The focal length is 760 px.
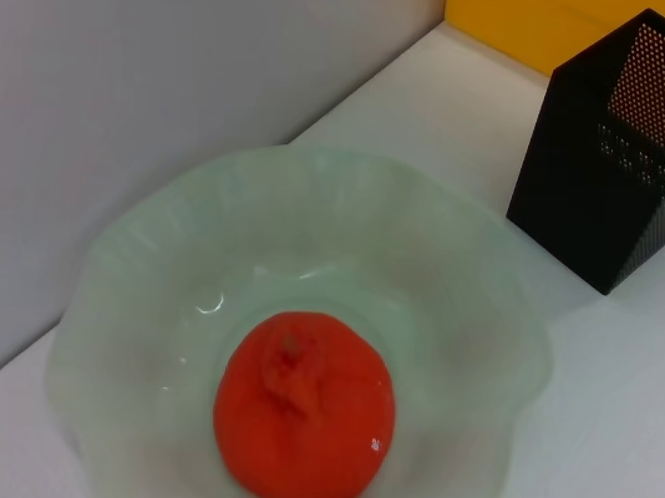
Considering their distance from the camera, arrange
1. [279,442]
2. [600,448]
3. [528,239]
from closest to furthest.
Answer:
[279,442]
[600,448]
[528,239]

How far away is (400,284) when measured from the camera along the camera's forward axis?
1.335 feet

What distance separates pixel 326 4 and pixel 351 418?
0.23 m

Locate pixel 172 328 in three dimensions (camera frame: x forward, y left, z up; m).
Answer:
(0.387, 0.082, -0.040)

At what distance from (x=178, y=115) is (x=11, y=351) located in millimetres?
148

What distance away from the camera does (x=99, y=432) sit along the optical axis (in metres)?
0.33

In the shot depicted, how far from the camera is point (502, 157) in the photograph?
467 millimetres

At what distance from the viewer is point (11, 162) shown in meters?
0.32

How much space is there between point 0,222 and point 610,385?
299 mm

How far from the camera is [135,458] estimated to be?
0.33 meters

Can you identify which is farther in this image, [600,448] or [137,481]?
[600,448]

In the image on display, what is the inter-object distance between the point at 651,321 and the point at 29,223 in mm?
314

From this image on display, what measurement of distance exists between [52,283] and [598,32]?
336 millimetres

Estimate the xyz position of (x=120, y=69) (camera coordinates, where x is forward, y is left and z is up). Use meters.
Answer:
(0.338, 0.094, 0.080)

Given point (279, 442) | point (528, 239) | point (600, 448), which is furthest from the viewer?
point (528, 239)

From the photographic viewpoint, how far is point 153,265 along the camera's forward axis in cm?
37.7

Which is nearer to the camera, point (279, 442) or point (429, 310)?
point (279, 442)

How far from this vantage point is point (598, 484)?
0.35 m

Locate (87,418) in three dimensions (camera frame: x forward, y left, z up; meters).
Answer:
(0.328, 0.106, -0.074)

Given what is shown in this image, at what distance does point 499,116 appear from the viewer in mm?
487

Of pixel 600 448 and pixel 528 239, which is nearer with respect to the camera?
pixel 600 448

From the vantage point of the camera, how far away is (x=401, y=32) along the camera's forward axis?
505 mm

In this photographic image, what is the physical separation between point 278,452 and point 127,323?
0.10m
